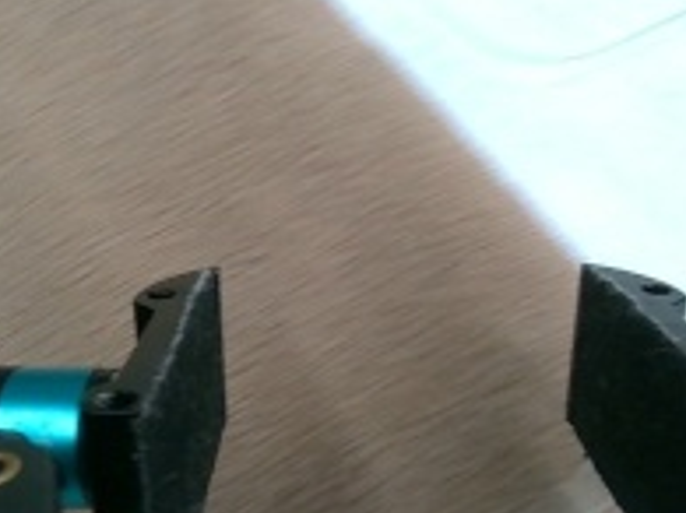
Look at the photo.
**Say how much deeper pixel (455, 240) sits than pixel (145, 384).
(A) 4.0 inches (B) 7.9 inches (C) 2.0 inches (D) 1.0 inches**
A

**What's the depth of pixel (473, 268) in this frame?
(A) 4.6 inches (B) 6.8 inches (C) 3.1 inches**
B

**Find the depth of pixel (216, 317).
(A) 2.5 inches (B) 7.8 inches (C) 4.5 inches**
C

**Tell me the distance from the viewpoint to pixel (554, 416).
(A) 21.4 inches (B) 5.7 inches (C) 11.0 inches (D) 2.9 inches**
B

